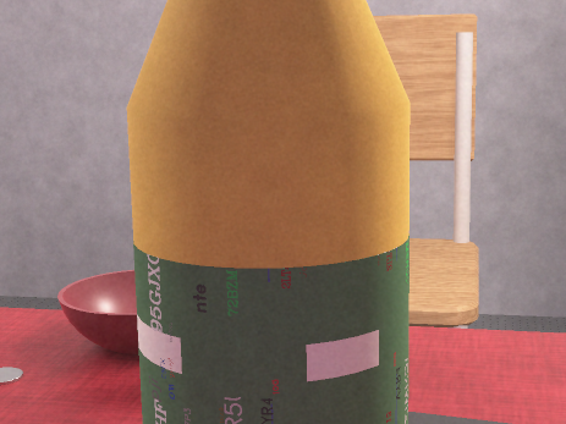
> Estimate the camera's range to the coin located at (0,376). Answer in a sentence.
The camera's distance to the coin located at (0,376) comes out to 581 mm.
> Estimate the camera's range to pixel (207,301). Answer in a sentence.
The camera's distance to pixel (207,301) comes out to 240 mm.
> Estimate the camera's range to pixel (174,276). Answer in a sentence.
The camera's distance to pixel (174,276) comes out to 244 mm.
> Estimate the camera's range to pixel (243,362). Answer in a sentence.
The camera's distance to pixel (243,362) comes out to 240 mm.
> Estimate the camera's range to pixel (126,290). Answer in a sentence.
The camera's distance to pixel (126,290) comes out to 681 mm.
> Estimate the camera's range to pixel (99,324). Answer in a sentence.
The camera's distance to pixel (99,324) comes out to 591 mm.
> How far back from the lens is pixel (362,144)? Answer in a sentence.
Seen from the camera, pixel (362,144) lies at a depth of 237 mm.
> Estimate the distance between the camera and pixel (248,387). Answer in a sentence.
The image puts pixel (248,387) at a depth of 241 mm.
